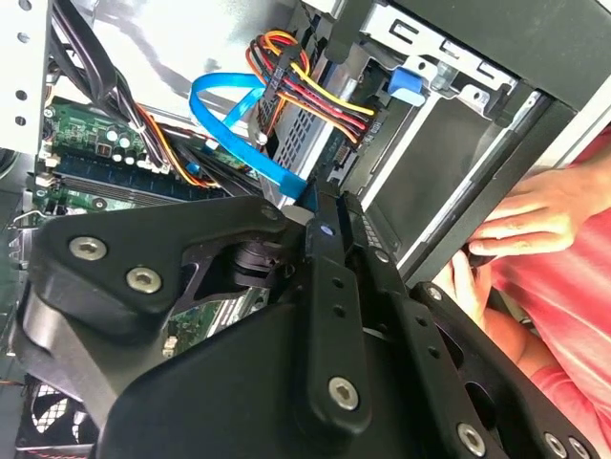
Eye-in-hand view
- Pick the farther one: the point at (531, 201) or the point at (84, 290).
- The point at (531, 201).
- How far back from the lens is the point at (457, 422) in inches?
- About 2.6 in.
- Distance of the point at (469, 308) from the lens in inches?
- About 18.7 in.
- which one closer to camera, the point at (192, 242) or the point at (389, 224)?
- The point at (192, 242).
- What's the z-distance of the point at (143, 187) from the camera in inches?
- About 11.9 in.
